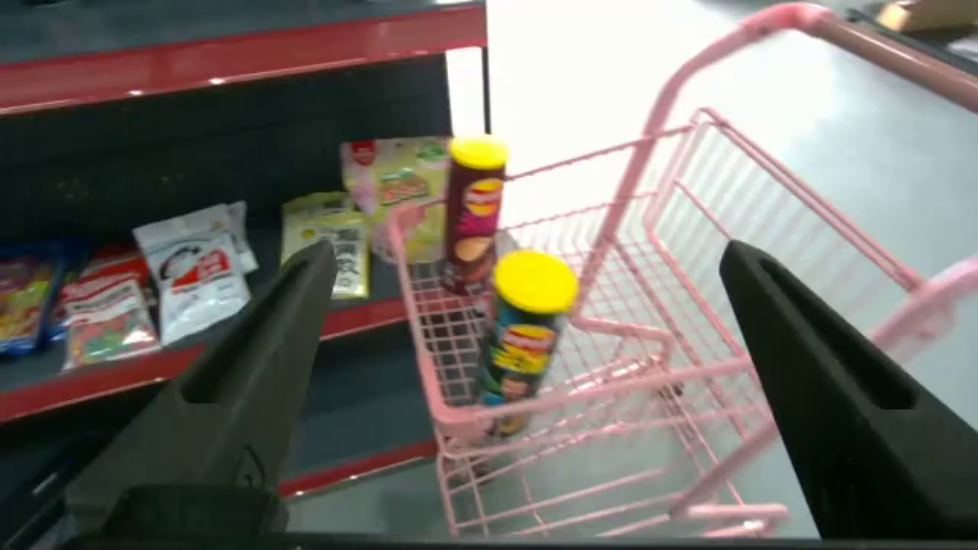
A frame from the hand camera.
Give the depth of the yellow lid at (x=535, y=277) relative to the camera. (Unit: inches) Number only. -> 15
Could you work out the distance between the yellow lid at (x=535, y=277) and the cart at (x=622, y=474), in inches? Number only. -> 33
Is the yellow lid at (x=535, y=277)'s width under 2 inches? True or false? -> false
